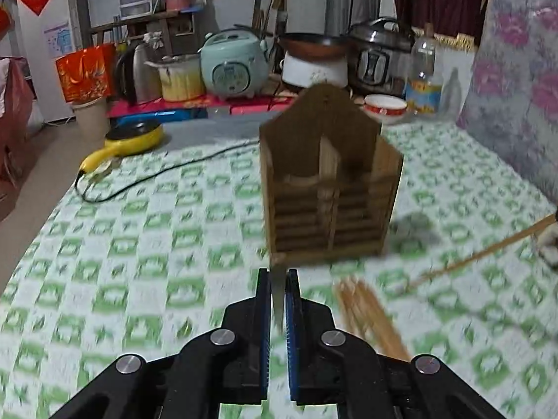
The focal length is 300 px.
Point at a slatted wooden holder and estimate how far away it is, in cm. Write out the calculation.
Position in the image: (330, 172)
Opposite edges: (322, 84), (341, 258)
Apparent size = √((341 − 322)² + (258 − 84)²) = 175 px
True size ≈ 20.0 cm
Distance from the camera = focal length × true size ÷ apparent size = 300 × 20.0 ÷ 175 = 34.3 cm
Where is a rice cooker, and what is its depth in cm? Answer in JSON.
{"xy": [233, 63], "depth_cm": 83.4}
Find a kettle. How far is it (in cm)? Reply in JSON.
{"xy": [138, 81], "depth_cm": 92.3}
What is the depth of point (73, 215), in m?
0.437
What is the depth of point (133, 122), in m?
0.729
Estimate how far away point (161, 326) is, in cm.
27.6
